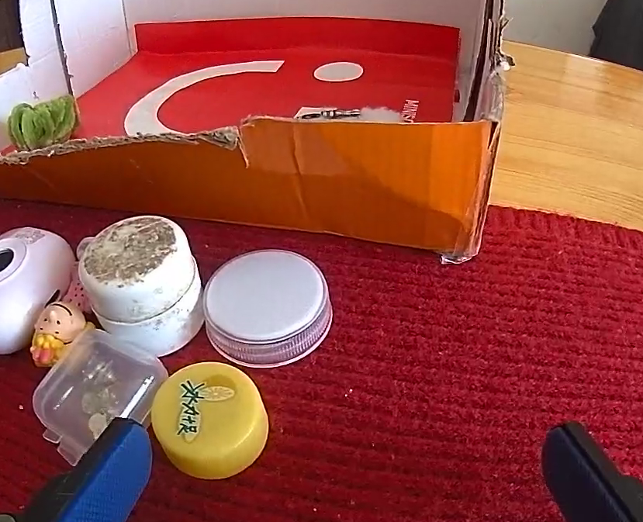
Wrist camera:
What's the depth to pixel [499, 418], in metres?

About 0.111 m.

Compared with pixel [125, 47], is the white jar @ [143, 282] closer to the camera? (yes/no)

Yes.

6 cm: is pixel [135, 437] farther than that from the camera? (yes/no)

Yes.

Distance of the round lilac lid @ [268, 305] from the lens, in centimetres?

About 12.8 cm.

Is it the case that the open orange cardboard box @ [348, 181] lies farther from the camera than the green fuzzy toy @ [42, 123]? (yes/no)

No.

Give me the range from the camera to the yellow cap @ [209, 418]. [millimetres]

About 101 mm.

